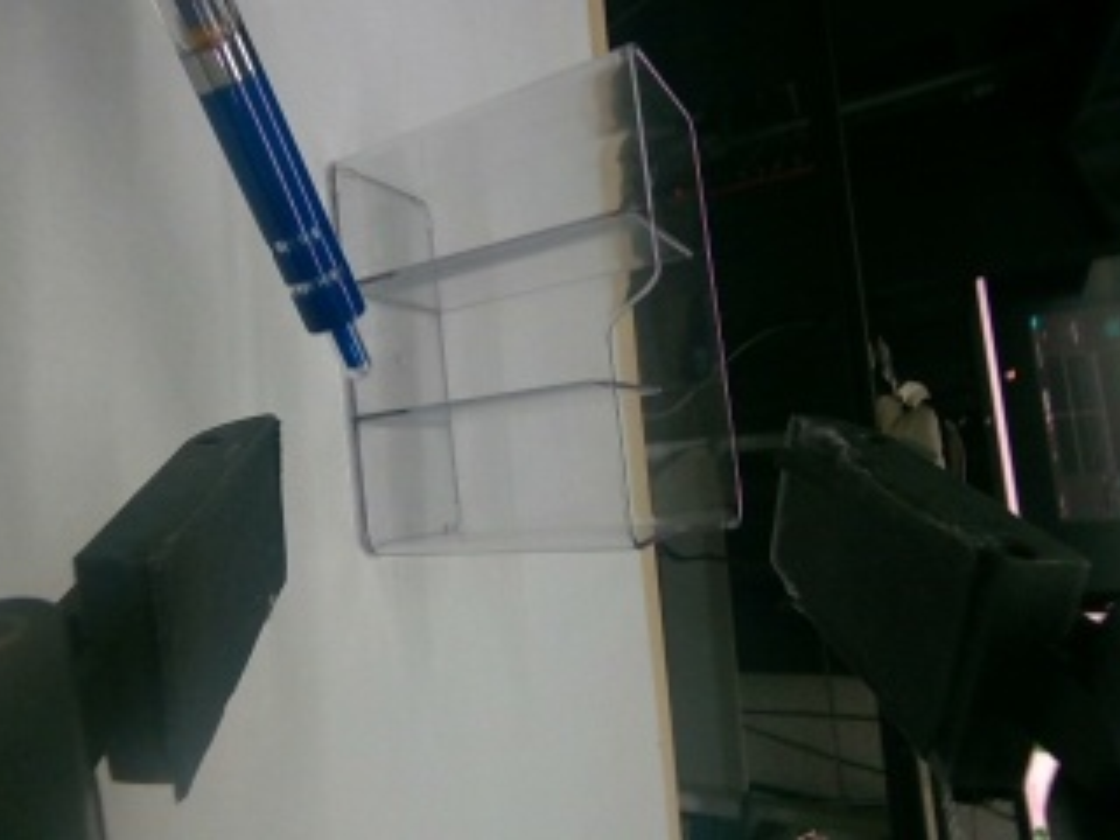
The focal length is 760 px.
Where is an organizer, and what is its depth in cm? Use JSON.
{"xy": [540, 407], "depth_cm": 20.0}
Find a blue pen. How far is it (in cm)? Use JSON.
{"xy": [211, 43], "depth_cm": 11.8}
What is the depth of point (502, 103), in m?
0.207
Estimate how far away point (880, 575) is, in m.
0.079
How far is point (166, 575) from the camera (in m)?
0.063
